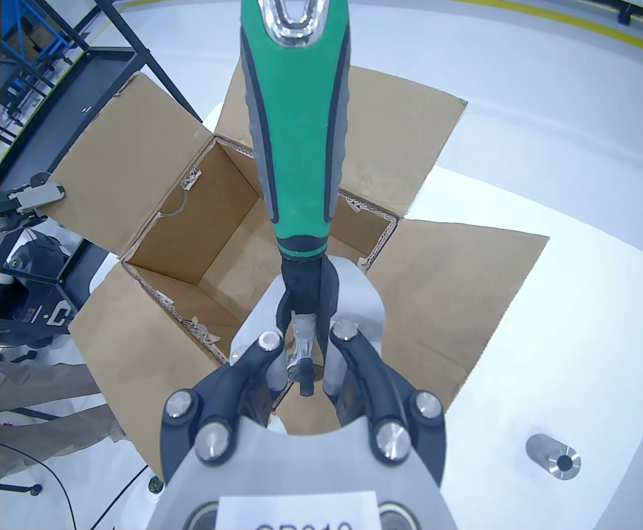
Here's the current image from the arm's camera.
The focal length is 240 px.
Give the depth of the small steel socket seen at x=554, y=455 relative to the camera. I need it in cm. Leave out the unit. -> 23.8
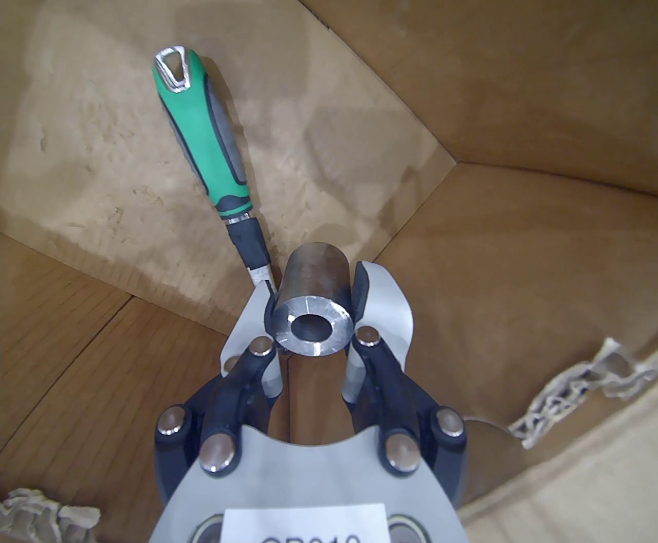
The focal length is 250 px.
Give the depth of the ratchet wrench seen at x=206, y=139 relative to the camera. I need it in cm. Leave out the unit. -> 13.3
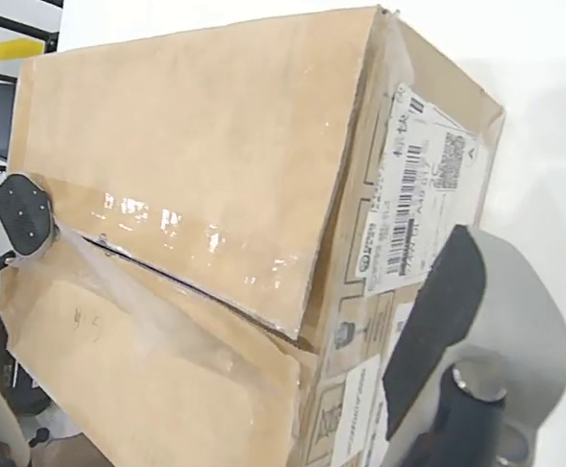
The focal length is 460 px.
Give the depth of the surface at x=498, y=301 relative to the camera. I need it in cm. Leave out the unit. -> 8.4
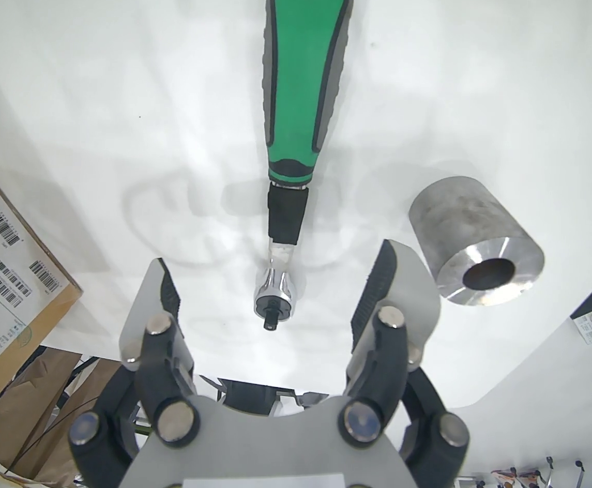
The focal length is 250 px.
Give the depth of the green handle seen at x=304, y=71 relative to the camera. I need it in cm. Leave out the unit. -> 8.5
